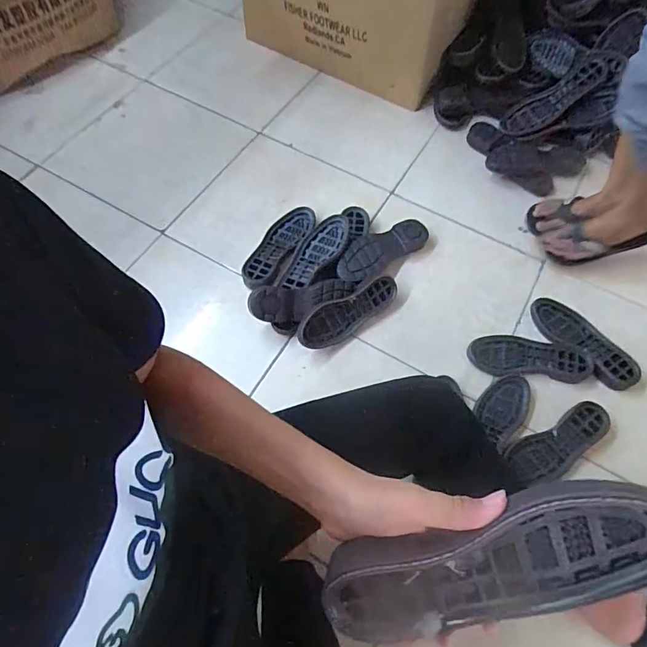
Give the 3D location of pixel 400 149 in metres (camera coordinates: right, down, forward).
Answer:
(0.206, -0.468, 1.245)

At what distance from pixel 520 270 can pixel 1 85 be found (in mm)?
1484

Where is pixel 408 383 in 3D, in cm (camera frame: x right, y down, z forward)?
(12.8, 9.1, 70.0)

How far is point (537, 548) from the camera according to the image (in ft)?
1.032

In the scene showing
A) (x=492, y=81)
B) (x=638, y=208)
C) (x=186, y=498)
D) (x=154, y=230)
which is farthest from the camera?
(x=492, y=81)

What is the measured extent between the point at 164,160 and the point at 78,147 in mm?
242

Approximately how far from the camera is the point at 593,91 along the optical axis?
1.144m

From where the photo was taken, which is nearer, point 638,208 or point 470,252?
point 638,208

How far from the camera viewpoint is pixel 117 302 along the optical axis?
13.55 inches

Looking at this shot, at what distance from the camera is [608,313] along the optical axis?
1008mm

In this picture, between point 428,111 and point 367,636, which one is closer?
point 367,636

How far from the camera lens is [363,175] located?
1211mm

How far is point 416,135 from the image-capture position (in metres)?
1.270

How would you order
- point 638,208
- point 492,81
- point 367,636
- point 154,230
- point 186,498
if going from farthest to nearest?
1. point 492,81
2. point 154,230
3. point 638,208
4. point 186,498
5. point 367,636

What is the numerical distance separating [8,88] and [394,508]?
1.569 meters

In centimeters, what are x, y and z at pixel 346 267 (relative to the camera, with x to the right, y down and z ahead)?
(5.0, -12.3, 101.0)

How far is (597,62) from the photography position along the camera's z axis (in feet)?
3.718

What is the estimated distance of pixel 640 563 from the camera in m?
0.296

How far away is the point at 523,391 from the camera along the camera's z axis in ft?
2.974

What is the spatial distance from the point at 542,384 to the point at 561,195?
19.87 inches

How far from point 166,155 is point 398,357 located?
36.54 inches

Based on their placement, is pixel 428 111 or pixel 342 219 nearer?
pixel 342 219

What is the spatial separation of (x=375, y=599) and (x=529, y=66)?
1336 millimetres
